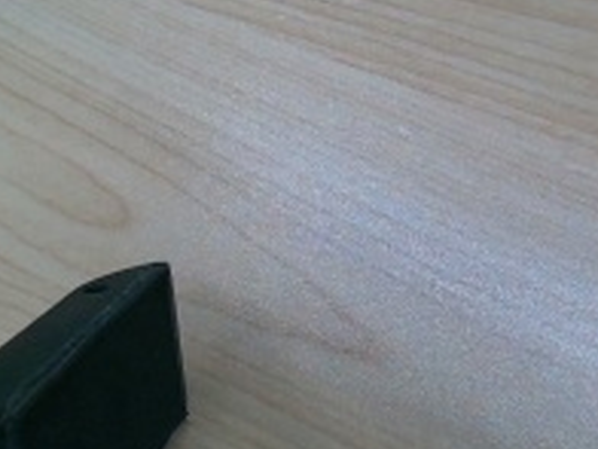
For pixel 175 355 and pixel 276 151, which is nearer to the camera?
pixel 175 355

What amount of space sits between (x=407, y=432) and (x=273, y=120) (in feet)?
0.203

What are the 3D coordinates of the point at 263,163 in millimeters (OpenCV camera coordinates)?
(-6, -11, 121)

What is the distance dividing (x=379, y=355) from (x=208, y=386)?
0.026 metres

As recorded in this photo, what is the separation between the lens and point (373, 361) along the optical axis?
3.90 inches

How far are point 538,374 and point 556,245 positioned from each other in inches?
0.88

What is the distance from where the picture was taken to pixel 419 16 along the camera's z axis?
0.134 meters

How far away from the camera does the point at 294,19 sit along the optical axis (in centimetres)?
13.8

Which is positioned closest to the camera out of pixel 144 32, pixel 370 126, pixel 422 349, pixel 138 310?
pixel 138 310

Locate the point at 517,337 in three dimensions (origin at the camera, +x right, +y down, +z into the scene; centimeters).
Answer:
(3.3, 1.7, 9.7)

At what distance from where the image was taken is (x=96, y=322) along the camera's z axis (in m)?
0.071

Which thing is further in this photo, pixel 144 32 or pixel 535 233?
pixel 144 32

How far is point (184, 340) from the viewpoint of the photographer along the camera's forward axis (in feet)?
0.349

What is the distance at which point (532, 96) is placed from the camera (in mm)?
119

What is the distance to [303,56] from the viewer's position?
0.132 meters

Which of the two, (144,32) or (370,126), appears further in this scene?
(144,32)

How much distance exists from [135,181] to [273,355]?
4.2cm

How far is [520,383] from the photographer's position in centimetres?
9.4

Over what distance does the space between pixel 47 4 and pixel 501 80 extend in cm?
9.5

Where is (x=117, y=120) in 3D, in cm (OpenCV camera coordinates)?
(-3.3, -1.9, 13.1)

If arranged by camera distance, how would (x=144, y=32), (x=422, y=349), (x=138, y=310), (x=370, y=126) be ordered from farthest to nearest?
(x=144, y=32)
(x=370, y=126)
(x=422, y=349)
(x=138, y=310)

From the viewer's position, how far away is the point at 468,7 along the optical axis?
0.436 feet

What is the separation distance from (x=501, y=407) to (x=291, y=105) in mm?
67
